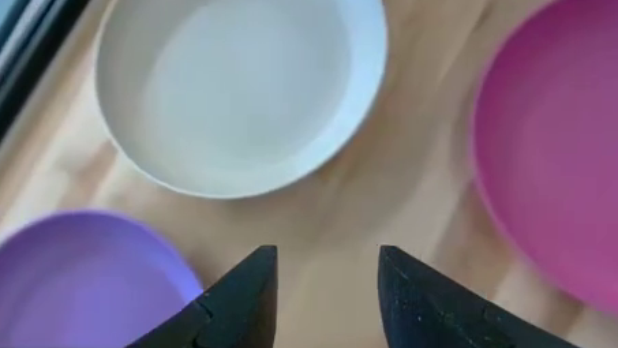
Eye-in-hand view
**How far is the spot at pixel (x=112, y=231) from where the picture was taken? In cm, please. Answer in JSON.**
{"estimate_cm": 29}

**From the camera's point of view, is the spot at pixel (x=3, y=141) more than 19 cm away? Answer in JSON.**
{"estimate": true}

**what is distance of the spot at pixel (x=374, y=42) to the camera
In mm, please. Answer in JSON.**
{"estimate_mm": 279}

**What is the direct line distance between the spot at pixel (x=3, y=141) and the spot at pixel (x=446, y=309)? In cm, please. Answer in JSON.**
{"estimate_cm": 38}

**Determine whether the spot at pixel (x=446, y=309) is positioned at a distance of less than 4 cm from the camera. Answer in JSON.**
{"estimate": false}

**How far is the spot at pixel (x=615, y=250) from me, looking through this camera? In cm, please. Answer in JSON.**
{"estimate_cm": 25}

